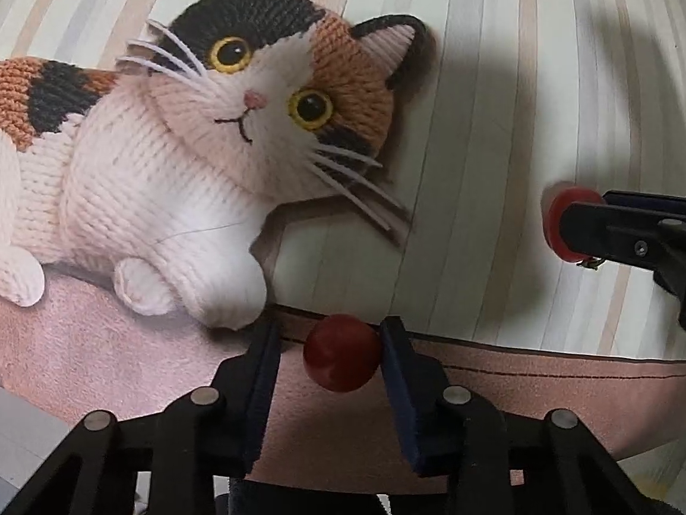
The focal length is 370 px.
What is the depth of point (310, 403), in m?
0.128
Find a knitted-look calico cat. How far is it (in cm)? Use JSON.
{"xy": [151, 179], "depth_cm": 12.1}
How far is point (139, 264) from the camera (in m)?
0.121
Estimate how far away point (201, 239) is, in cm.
12.3
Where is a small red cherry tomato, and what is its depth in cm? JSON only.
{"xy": [563, 195], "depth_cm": 12.3}
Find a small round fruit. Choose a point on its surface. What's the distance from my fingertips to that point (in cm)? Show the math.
Where the fingertips would meet: at (326, 326), depth ≈ 13.1 cm
Small round fruit: at (342, 348), depth ≈ 11.0 cm
Forward = object depth − fingertip depth = 11.0 − 13.1 = -2.1 cm
Right of the fingertips ≈ 0.5 cm
Down from the fingertips ≈ 0.2 cm
Total distance = √(forward² + right² + down²) = √((-2.1)² + 0.5² + 0.2²) = 2.2 cm
